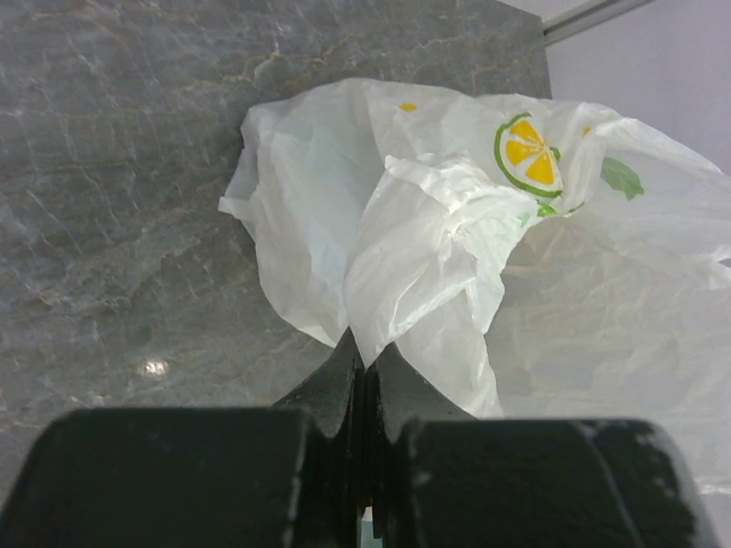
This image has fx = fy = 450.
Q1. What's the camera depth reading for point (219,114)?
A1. 32.2 cm

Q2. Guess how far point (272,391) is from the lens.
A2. 34.4 cm

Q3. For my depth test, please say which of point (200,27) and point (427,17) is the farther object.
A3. point (427,17)

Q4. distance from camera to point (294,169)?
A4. 29.7 cm

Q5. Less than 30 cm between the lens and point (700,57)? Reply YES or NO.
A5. NO

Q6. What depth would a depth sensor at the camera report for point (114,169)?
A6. 27.5 cm

